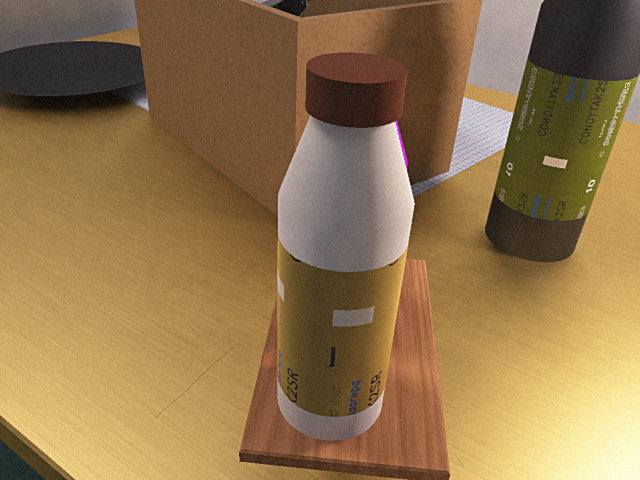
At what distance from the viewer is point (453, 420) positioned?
1.045 ft

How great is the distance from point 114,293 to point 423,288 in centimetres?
22.2

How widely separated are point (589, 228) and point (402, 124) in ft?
0.633

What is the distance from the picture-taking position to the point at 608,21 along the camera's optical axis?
0.350 metres

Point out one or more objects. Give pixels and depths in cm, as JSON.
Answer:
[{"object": "plate", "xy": [70, 69], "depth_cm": 78.8}]

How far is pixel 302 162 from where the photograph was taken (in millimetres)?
173

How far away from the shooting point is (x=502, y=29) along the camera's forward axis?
1.009 m

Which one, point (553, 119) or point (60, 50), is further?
point (60, 50)

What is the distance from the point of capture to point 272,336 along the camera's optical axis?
275mm

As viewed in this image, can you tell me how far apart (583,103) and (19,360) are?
15.88 inches

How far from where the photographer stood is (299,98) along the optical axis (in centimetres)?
41.5

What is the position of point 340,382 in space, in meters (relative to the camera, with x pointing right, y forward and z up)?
(0.008, 0.207, -0.053)

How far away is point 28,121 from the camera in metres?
0.642

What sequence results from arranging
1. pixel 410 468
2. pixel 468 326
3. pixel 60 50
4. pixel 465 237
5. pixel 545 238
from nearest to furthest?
pixel 410 468 → pixel 468 326 → pixel 545 238 → pixel 465 237 → pixel 60 50

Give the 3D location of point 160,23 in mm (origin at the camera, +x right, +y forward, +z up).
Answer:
(-162, 562, 219)

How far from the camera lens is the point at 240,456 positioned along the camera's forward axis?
22.3cm

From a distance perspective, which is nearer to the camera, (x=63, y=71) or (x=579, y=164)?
(x=579, y=164)

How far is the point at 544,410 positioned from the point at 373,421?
0.147 metres
